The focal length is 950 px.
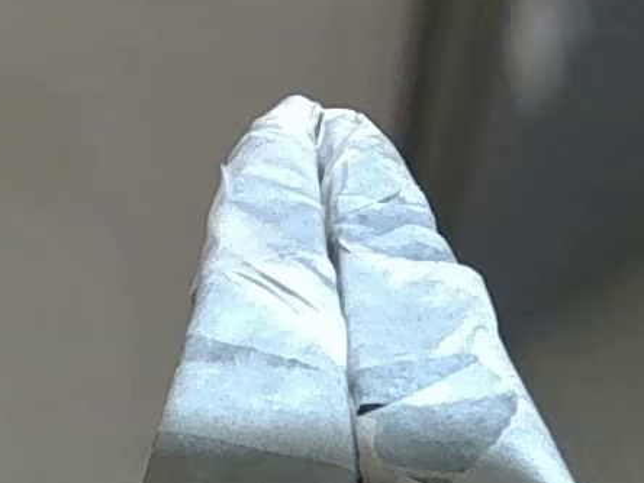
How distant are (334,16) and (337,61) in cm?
4.2

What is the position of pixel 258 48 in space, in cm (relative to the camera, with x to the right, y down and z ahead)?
(-3.9, -11.7, 56.3)

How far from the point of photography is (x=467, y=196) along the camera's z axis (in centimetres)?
81.1

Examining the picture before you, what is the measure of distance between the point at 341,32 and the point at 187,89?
0.107 metres

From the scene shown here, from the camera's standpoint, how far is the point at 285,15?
553 millimetres

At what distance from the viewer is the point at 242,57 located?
55.9 centimetres

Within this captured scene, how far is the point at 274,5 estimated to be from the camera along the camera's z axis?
54.1 cm

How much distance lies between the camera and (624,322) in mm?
1203

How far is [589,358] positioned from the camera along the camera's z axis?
117.7 cm

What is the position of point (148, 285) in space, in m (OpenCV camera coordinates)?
(-0.131, 0.031, 0.704)

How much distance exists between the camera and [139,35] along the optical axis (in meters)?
0.501

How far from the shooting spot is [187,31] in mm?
517

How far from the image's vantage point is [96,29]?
0.480 m

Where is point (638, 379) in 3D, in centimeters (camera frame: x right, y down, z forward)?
(37.1, 16.0, 117.0)
